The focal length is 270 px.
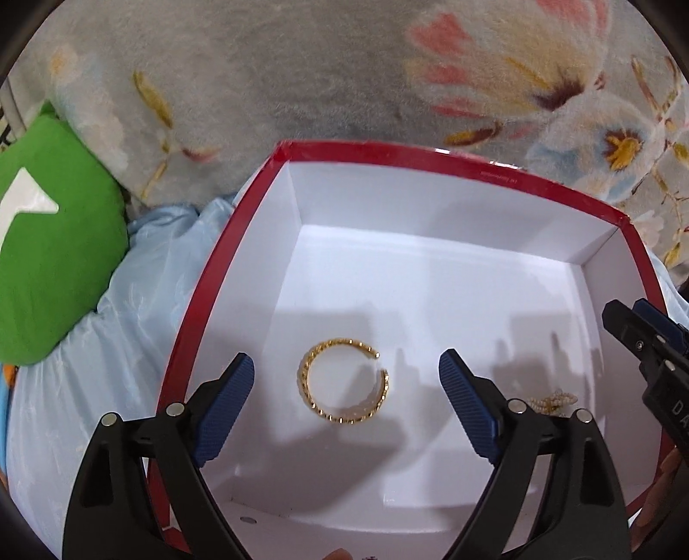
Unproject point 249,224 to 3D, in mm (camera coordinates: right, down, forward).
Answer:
(-57, -33, 150)

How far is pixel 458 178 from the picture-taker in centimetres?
16.9

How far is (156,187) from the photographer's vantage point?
242mm

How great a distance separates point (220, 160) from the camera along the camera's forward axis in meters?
0.220

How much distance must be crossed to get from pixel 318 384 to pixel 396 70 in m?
0.236

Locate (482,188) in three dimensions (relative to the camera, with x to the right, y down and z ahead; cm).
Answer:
(10.3, -6.8, 17.0)

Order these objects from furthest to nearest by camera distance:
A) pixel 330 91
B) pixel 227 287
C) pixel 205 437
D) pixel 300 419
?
pixel 330 91 > pixel 300 419 > pixel 227 287 > pixel 205 437

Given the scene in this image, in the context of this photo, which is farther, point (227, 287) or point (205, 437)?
point (227, 287)

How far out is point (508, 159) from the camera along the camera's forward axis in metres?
0.209

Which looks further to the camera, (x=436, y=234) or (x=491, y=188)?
(x=436, y=234)

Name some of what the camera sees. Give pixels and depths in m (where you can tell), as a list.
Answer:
- grey floral plush blanket (302, 65): 0.150 m
- gold open bangle (343, 382)
- green cushion (48, 241)
- red-rimmed box (431, 162): 0.166 m
- pearls (553, 399): 0.145 m

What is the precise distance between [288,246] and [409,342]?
12.0cm

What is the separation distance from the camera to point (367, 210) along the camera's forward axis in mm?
211

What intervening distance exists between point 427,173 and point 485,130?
0.089 m

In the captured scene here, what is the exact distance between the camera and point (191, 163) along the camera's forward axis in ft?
0.721

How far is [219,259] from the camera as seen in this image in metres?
0.125

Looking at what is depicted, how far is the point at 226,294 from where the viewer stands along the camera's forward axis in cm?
13.3

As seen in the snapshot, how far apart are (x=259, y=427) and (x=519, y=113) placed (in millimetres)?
320
